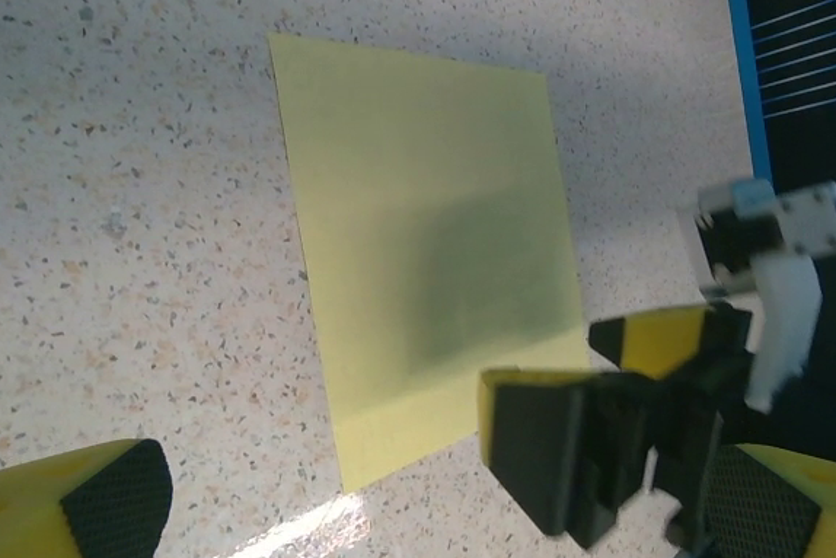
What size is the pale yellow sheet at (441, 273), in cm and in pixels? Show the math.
Real size: about 19.6 cm
Opposite edges: (406, 53), (468, 434)
Size in pixels = sqrt((468 - 406)^2 + (434 - 53)^2) = 386 px
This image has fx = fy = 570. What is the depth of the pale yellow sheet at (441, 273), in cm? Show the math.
Depth = focal length * real size / size in pixels = 570 * 19.6 / 386 = 28.9 cm
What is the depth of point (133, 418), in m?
0.187
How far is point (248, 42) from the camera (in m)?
0.227
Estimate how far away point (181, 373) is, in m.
0.198
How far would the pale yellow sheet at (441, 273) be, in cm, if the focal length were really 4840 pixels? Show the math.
Depth = focal length * real size / size in pixels = 4840 * 19.6 / 386 = 245.8 cm
